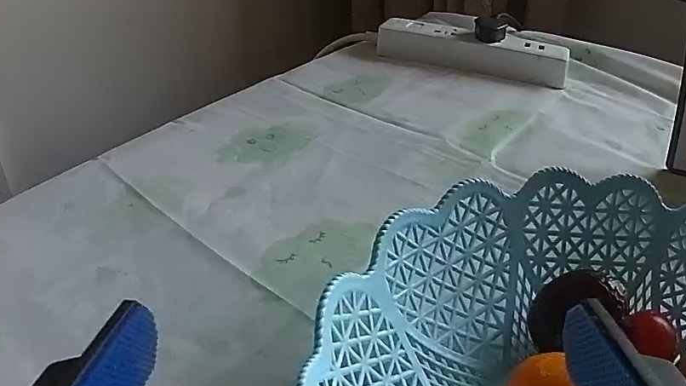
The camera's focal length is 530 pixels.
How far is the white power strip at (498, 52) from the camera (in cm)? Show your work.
Physical span ≈ 18.5 cm
Edge pixels: (379, 30), (567, 66)
Apparent span = √((567 − 379)² + (66 − 30)²) = 191 px
Depth = focal length × physical span ÷ apparent span = 530 × 18.5 ÷ 191 = 51.3 cm
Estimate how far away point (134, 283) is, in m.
0.234
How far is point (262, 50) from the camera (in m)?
0.806
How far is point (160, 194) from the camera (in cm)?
29.9
